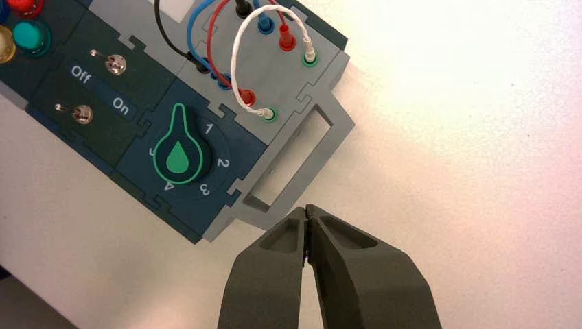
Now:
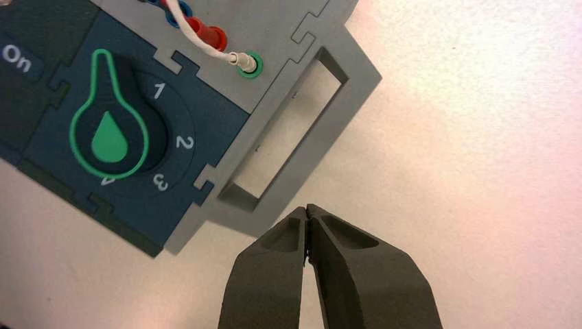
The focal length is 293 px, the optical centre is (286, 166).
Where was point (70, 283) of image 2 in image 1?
[26, 201]
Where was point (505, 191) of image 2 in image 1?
[357, 141]
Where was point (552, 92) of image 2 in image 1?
[386, 66]
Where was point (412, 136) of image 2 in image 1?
hidden
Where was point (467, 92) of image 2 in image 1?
hidden
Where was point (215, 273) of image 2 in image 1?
hidden
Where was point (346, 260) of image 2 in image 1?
on the gripper
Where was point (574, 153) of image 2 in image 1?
[406, 113]
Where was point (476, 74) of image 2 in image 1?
hidden
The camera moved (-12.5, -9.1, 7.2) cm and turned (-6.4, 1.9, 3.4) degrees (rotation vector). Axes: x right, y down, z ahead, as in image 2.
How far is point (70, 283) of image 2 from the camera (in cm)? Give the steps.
In image 1: (26, 201)
Lens distortion: small
Corrected for the turn = (26, 201) rotated by (6.4, -1.9, -3.4) degrees = (13, 185)
Shift in y = 185 - 283 = -98 px
Pixels from centre = 185 - 166 = 19 px
Depth = (focal length * move down - pixels from centre * move ahead) / shift = (293 * (-9.1) - 19 * 7.2) / (-98) = (-2666.3 - 136.8) / (-98) = -2803.1 / (-98) = 28.6 cm
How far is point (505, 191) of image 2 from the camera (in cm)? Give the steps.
In image 1: (357, 141)
Lens distortion: small
Corrected for the turn = (357, 141) rotated by (6.4, -1.9, -3.4) degrees = (345, 104)
Shift in x = 345 - 505 = -160 px
Pixels from centre = 345 - 286 = 59 px
Depth = (focal length * move right - pixels from centre * move ahead) / shift = (293 * (-12.5) - 59 * 7.2) / (-160) = (-3662.5 - 424.8) / (-160) = -4087.3 / (-160) = 25.5 cm
